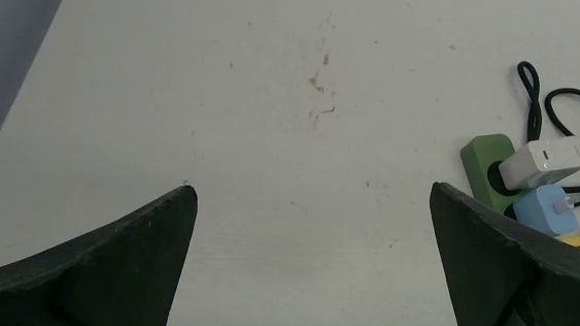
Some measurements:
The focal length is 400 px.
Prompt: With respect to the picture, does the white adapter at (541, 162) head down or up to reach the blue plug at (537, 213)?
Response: Down.

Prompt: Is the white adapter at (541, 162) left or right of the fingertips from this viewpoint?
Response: Right.

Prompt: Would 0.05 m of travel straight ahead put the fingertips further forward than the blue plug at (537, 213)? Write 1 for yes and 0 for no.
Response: 0

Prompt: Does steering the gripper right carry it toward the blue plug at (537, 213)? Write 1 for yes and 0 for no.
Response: 1

